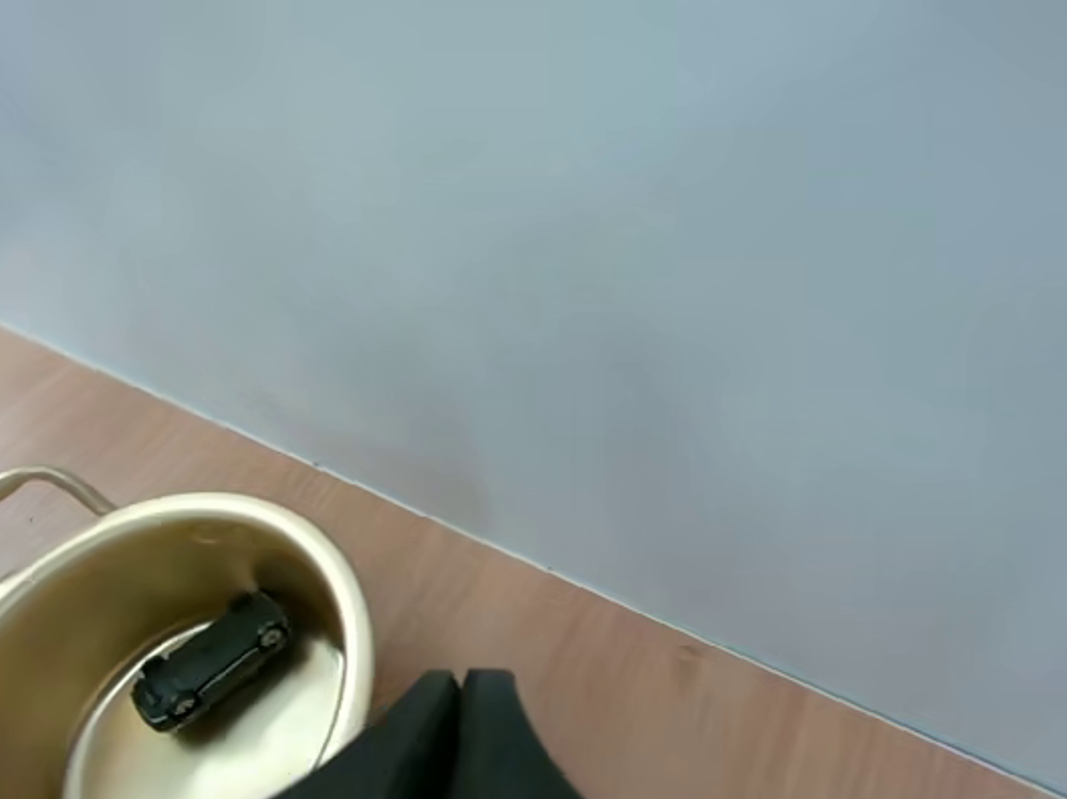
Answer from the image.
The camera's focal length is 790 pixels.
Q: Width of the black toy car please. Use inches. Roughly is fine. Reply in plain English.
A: Probably around 1in.
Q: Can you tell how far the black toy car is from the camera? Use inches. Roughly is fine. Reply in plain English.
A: Approximately 12in.
